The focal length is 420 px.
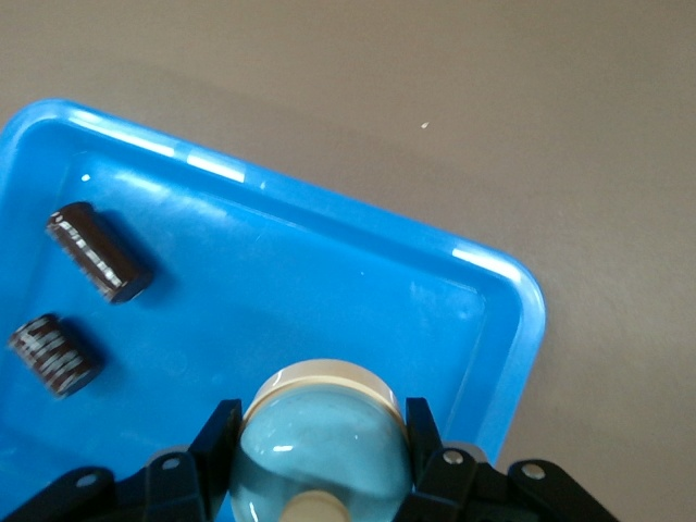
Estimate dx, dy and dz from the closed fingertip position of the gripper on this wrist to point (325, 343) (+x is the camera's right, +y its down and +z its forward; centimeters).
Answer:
(-0.4, -1.0, 9.4)

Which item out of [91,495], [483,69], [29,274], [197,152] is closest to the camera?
[91,495]

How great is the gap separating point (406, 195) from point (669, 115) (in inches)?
6.31

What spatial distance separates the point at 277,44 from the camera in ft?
0.862

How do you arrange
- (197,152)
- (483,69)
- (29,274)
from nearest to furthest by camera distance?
1. (197,152)
2. (483,69)
3. (29,274)

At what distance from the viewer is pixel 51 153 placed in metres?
0.260

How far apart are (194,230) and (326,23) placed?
154 millimetres

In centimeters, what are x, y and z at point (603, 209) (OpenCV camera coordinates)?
(15.0, -3.2, 24.7)

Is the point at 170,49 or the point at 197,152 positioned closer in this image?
the point at 197,152

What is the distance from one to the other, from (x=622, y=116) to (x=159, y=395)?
1.089 feet

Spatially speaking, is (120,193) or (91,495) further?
(120,193)

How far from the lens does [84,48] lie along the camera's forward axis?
0.273 metres

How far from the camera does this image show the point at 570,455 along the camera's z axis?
0.249m

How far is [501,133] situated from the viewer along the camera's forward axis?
25.2cm

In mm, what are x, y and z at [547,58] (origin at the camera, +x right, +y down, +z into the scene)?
(118, -123, 250)

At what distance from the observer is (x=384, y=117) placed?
10.15 inches

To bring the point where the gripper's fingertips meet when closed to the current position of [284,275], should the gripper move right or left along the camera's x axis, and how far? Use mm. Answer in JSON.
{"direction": "left", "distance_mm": 30}

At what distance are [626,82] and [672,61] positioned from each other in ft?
0.091

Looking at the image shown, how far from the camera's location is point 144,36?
27.0cm

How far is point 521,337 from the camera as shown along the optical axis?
221 mm

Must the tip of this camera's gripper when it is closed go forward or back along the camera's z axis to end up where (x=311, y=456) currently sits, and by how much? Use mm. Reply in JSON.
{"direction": "back", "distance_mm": 45}

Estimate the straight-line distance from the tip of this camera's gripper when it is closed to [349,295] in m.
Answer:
0.102

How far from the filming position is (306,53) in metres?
0.262

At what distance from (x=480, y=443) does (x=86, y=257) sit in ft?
0.813

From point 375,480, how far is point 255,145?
0.210 metres

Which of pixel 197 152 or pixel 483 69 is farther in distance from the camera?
pixel 483 69

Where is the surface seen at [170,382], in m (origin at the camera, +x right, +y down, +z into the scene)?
(-0.115, 0.076, 0.267)
